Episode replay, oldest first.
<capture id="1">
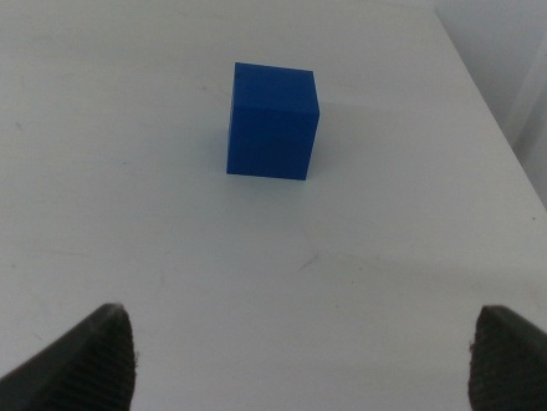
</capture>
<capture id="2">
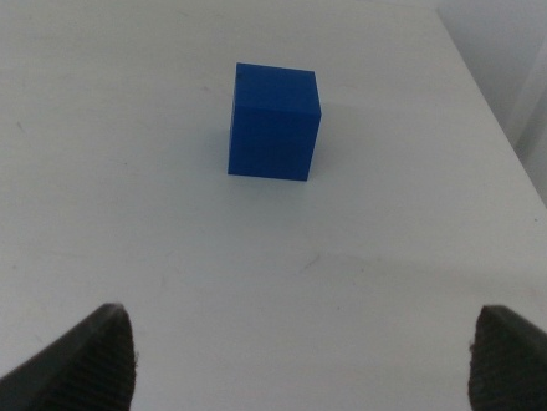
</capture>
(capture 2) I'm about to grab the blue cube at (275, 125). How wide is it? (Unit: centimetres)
5cm
